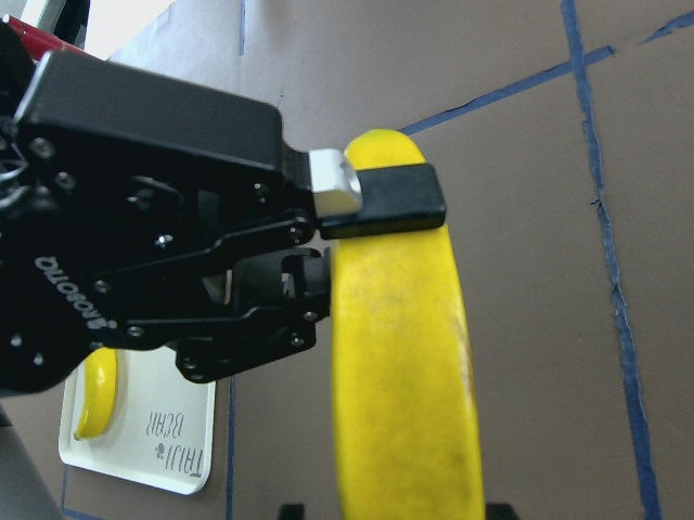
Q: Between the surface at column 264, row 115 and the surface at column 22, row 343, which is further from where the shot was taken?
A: surface at column 22, row 343
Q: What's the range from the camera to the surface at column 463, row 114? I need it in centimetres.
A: 43.3
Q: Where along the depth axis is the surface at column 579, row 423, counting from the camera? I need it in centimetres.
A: 33.2
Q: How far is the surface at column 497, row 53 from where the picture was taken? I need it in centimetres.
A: 42.3
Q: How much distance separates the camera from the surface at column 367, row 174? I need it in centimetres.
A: 15.4
